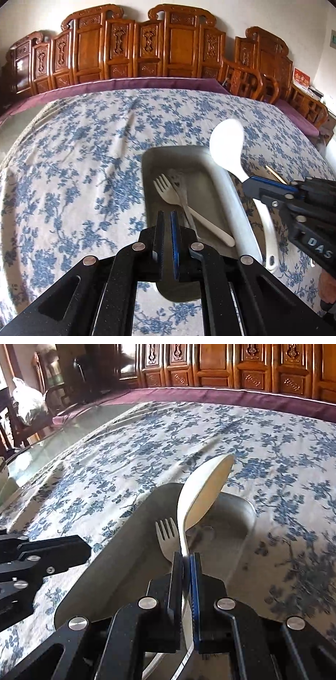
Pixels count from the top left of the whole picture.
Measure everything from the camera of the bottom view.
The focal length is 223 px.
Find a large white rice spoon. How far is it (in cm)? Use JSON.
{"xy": [204, 492], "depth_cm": 13.9}
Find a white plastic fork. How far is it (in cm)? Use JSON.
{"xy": [165, 539], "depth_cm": 24.5}
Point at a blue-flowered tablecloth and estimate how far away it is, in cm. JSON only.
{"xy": [332, 485], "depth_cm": 29.7}
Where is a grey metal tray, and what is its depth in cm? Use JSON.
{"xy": [101, 571], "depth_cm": 20.6}
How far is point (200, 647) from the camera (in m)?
0.066
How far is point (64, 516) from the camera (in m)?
0.339
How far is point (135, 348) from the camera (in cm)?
133.4
